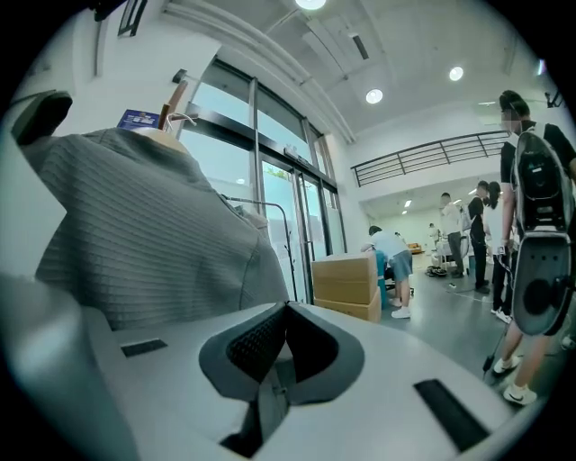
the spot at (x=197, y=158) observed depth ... 1.1 m
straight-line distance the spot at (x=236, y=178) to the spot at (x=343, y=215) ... 3.0 m
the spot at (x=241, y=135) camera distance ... 1.4 m
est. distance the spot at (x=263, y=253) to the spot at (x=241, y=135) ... 1.8 m
